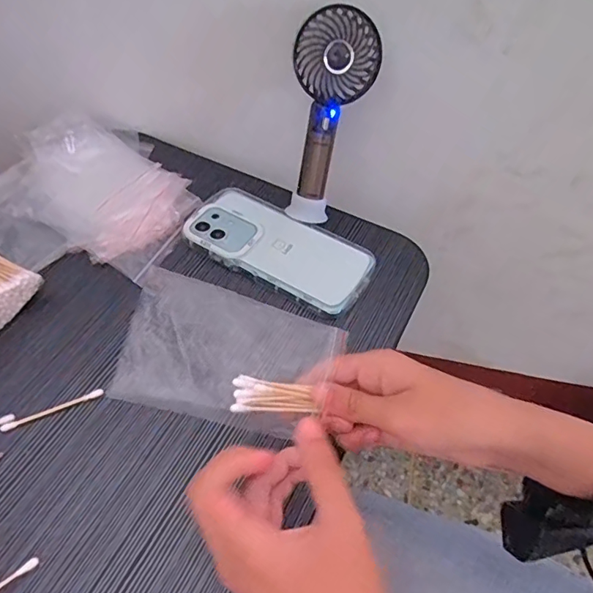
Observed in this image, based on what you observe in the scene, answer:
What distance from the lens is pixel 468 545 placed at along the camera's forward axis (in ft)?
1.193

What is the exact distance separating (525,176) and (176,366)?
0.392 m

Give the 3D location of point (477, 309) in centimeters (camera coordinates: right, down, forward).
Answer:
(23.9, 1.7, 64.3)

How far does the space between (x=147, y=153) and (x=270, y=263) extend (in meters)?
0.203

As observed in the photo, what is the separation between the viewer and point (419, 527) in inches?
14.67

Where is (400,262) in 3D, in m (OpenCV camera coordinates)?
(0.094, -0.030, 0.440)

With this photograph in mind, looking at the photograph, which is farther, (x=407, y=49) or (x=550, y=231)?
(x=550, y=231)

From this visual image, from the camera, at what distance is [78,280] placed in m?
0.417

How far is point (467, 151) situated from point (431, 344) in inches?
13.04

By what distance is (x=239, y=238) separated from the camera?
1.444 feet

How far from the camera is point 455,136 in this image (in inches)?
18.57

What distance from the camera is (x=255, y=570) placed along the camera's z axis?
22.2 cm

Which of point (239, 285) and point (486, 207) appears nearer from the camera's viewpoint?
point (239, 285)

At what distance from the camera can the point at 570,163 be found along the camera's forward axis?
18.19 inches

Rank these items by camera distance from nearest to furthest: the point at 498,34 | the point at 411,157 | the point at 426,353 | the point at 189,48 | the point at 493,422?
the point at 493,422, the point at 498,34, the point at 411,157, the point at 189,48, the point at 426,353

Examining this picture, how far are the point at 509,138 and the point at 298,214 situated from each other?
208mm

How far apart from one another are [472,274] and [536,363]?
8.27 inches

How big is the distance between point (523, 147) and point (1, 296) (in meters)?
0.465

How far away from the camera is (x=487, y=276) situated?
600 millimetres

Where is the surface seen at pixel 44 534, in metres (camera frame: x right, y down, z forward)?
(-0.156, 0.147, 0.304)

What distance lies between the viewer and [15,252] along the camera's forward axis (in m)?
0.436

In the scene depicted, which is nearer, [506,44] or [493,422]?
[493,422]

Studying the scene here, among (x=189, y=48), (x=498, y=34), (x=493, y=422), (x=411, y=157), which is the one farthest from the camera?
(x=189, y=48)
